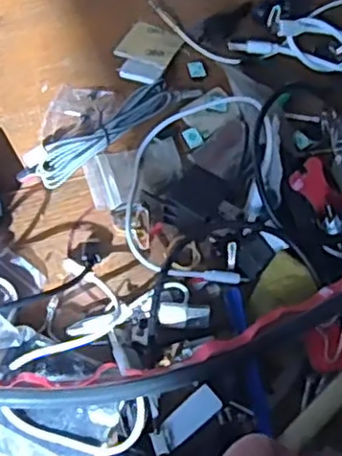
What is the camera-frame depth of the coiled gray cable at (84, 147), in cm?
41.8
